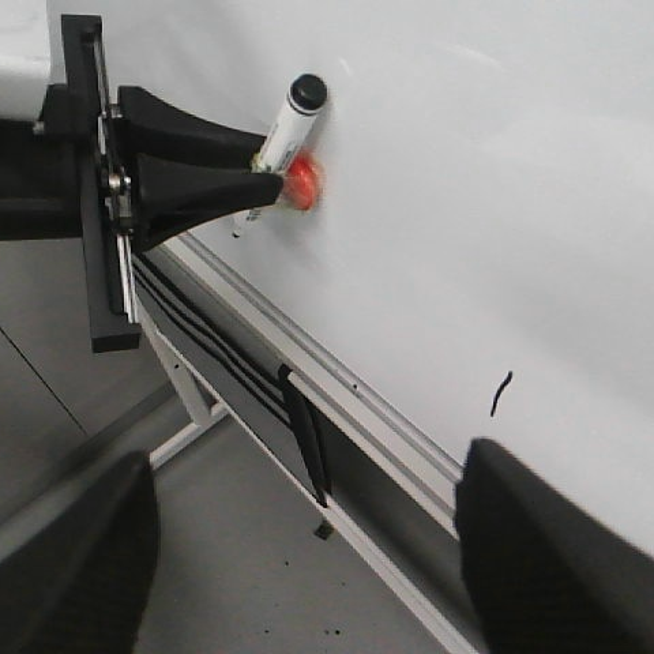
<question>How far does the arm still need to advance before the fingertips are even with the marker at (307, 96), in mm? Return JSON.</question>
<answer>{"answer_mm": 186}</answer>
